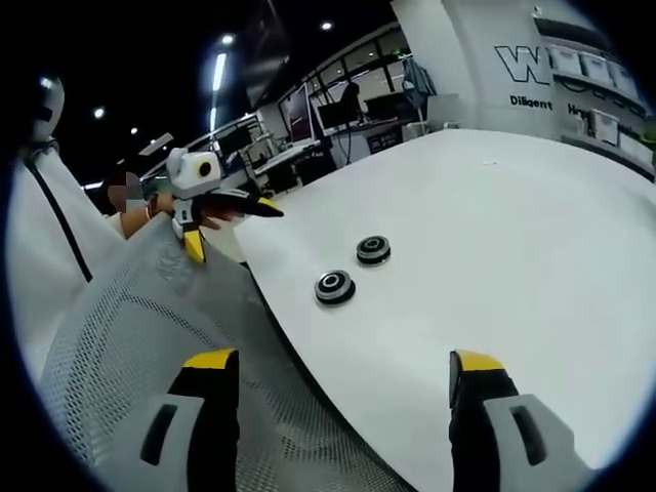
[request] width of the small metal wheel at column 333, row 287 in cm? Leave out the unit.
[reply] 4.4
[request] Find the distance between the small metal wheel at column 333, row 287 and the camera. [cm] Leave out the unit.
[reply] 23.2
